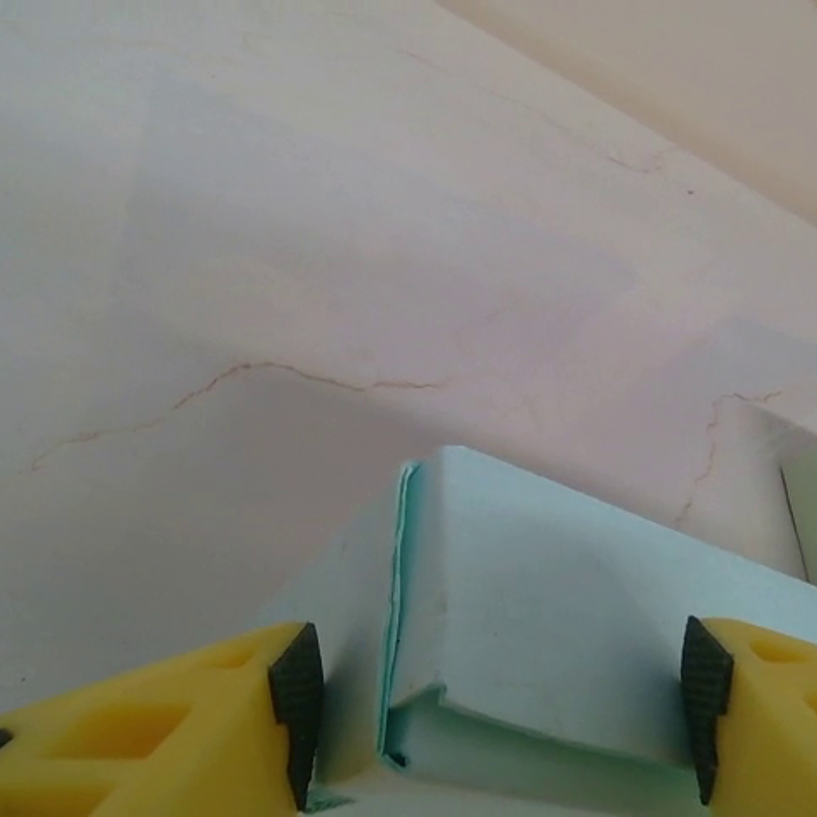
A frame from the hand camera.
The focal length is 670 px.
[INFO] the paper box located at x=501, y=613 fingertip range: 1.4cm.
